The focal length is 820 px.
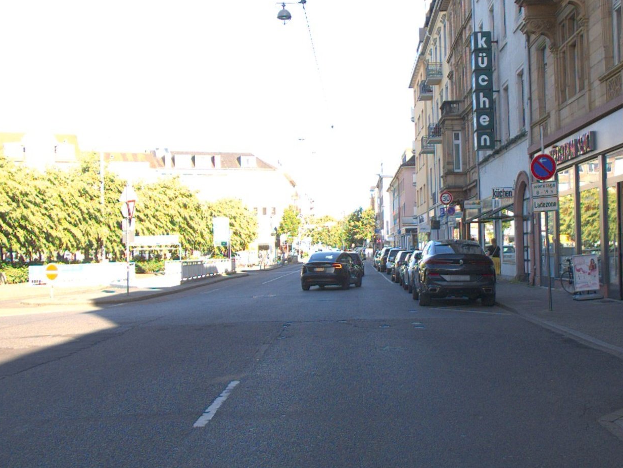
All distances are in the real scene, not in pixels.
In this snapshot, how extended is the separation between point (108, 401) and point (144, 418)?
3.65 ft

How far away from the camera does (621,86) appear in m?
19.1

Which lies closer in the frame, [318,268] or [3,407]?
[3,407]

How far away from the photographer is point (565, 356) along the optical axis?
10.9 metres

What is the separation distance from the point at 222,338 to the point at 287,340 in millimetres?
1401

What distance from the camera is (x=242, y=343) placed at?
45.0 feet

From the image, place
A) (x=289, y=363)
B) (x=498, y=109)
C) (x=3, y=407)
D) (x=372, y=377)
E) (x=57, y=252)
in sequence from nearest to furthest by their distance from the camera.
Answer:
(x=3, y=407) → (x=372, y=377) → (x=289, y=363) → (x=498, y=109) → (x=57, y=252)

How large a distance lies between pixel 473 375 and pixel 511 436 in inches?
117

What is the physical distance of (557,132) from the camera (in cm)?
2434

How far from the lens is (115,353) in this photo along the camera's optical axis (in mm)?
12983

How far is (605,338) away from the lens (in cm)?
1292

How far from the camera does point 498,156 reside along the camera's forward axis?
34792 millimetres

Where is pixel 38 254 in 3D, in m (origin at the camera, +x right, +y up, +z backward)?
(-17.69, -1.26, -54.28)

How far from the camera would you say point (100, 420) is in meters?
7.77

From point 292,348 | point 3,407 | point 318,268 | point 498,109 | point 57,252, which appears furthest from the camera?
point 57,252

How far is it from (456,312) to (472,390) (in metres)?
10.4

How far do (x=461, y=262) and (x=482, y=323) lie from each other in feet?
14.7

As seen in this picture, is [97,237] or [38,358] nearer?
[38,358]

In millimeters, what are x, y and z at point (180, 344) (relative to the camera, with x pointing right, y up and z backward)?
(-2211, -1770, -13932)

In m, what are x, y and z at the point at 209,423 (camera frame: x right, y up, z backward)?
(-0.91, -1.60, -7.33)

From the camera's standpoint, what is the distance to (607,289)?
20402mm

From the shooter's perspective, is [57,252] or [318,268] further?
[57,252]

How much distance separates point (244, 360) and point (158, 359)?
1426 millimetres
